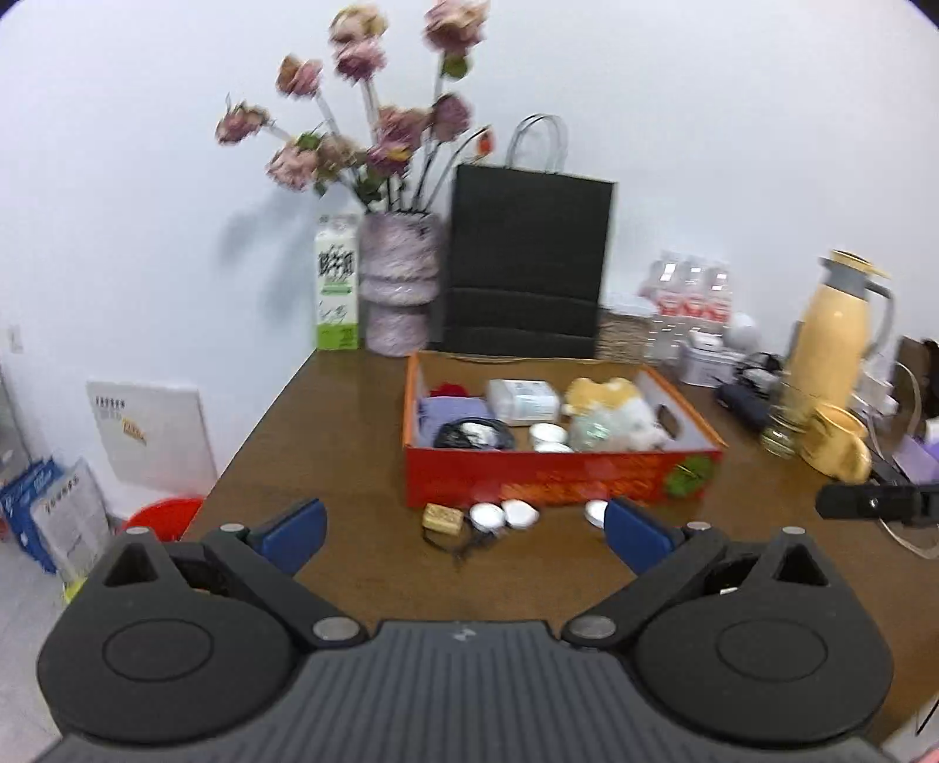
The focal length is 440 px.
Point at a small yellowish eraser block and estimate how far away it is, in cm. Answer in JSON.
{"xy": [438, 517], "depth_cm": 37.4}
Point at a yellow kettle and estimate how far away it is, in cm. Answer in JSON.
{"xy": [833, 343], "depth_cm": 51.4}
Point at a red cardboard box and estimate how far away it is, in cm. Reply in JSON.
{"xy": [451, 478], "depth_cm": 38.3}
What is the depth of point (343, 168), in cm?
59.7
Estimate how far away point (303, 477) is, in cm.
42.9
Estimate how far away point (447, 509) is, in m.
0.385
